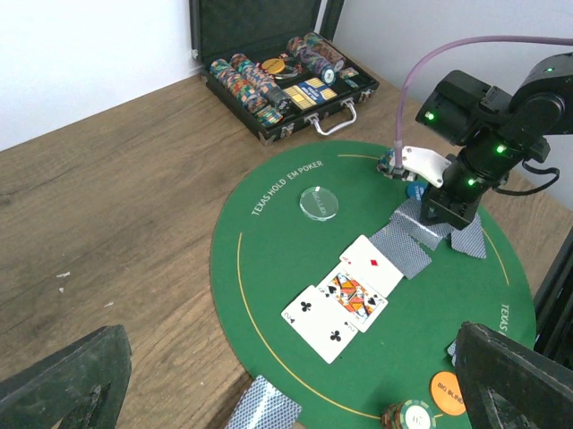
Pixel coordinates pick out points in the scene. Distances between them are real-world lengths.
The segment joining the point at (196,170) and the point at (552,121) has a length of 0.456m.
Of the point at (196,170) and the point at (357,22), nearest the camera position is the point at (196,170).
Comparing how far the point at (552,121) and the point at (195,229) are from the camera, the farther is the point at (195,229).
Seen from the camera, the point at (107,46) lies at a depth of 0.525m.
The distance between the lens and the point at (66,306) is 0.409m.
